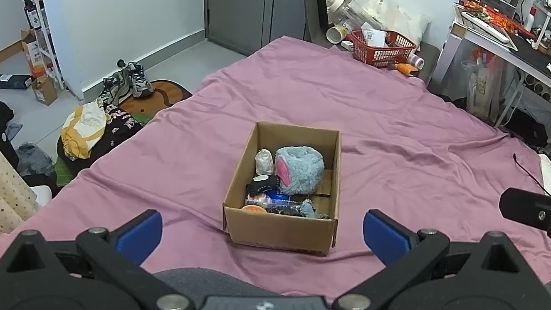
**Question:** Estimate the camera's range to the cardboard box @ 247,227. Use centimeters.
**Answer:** 41.7 centimeters

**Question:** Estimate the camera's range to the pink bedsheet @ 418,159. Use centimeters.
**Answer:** 59.4 centimeters

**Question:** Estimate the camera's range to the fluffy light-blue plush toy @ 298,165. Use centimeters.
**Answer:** 48.7 centimeters

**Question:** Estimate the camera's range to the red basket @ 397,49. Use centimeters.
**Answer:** 86.8 centimeters

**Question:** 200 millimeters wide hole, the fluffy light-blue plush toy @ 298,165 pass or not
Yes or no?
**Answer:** yes

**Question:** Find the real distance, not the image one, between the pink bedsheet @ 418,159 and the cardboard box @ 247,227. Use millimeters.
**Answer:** 397 millimeters

